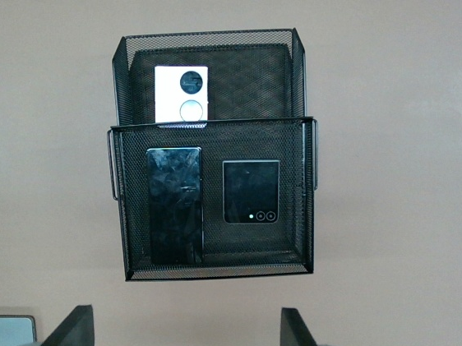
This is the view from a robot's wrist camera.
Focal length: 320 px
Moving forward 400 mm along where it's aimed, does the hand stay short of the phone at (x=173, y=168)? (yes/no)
no

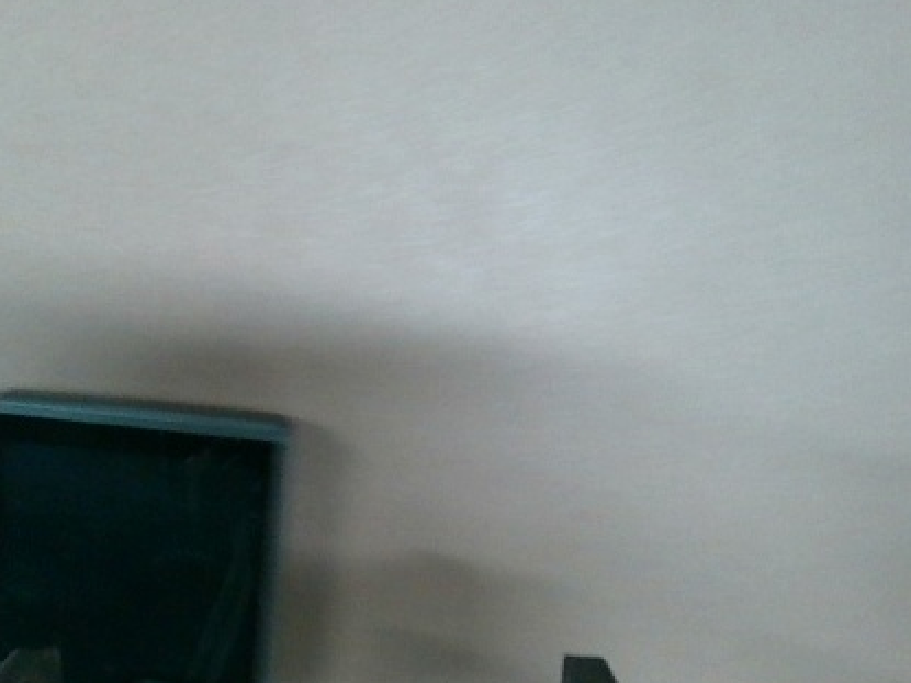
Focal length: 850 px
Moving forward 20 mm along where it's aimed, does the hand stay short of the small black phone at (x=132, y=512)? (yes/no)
yes

